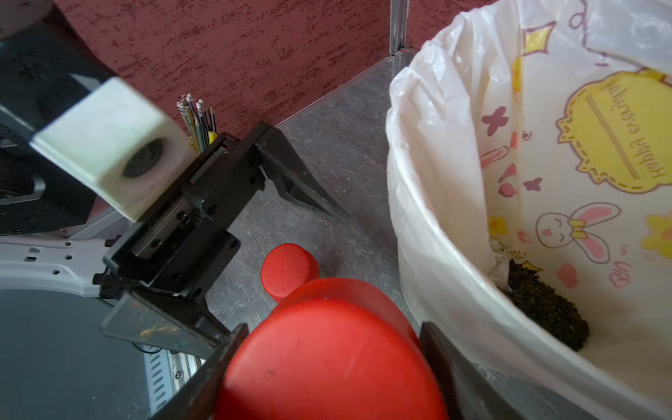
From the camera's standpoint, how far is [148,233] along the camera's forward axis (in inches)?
5.42

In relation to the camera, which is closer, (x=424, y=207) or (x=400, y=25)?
(x=424, y=207)

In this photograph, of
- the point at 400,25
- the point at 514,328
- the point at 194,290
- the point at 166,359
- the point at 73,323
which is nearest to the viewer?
the point at 514,328

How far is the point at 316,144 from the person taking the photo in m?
0.563

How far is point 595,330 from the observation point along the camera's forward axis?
9.91 inches

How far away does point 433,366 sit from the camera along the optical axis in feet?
0.292

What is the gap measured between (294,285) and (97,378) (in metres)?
0.414

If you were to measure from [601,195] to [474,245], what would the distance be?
0.126 meters

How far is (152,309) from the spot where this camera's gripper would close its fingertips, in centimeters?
10.2

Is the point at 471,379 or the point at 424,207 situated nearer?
the point at 471,379

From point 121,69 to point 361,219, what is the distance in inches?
20.26

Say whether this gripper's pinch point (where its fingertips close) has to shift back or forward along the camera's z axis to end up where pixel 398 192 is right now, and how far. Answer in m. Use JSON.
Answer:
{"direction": "forward", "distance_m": 0.053}

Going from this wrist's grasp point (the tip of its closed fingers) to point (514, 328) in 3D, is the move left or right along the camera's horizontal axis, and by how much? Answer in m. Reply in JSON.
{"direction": "right", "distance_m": 0.072}

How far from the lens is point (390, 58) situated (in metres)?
0.688

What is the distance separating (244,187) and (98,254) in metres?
0.282

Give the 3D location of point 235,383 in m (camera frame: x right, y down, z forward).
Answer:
(-0.026, 0.046, 0.065)

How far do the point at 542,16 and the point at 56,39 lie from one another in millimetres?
278

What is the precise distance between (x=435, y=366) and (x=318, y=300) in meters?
0.055

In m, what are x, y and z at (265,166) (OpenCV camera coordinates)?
(-0.049, -0.026, 0.171)

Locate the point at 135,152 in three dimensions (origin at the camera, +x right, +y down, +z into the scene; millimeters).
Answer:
(-64, -16, 76)

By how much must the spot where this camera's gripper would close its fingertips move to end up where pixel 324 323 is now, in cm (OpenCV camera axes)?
(-0.3, -2.0, -3.0)

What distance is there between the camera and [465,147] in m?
0.168

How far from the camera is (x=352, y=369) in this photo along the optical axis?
62 mm

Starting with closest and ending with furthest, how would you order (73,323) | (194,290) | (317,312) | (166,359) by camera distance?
(317,312) → (194,290) → (166,359) → (73,323)

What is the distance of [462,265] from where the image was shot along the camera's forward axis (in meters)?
0.099

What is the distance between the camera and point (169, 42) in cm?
44.5

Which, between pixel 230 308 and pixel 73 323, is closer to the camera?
pixel 230 308
